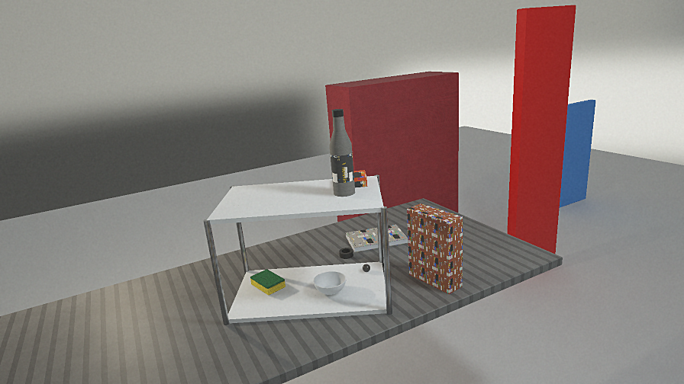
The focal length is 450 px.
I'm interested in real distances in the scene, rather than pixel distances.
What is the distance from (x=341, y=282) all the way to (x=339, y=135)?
1.471 feet

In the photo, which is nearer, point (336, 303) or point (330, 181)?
point (336, 303)

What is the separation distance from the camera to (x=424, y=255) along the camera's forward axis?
1310 mm

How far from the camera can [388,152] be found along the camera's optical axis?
2708 mm

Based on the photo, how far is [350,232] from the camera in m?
1.69

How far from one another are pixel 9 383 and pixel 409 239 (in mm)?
1083

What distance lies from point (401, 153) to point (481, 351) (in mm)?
1210

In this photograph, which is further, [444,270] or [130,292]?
[130,292]

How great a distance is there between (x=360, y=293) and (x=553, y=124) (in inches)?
73.23

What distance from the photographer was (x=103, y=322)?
4.191 ft

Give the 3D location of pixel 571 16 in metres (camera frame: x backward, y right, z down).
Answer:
(-2.418, 1.243, -0.954)

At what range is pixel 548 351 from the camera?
2.17 meters

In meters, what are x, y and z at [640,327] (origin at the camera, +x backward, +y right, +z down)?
(-2.284, 1.531, 0.694)

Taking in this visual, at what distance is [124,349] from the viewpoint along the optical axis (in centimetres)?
115.3

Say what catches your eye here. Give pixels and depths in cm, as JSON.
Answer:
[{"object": "bottle", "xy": [341, 157], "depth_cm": 117.3}, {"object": "box", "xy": [435, 247], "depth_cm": 126.5}, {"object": "sponge", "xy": [268, 282], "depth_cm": 133.7}, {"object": "bowl", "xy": [330, 281], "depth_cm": 134.5}]

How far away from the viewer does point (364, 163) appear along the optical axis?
2.65 meters

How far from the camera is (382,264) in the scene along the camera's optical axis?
4.777 feet

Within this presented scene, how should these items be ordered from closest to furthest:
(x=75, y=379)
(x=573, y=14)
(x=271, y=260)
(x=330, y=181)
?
1. (x=75, y=379)
2. (x=330, y=181)
3. (x=271, y=260)
4. (x=573, y=14)
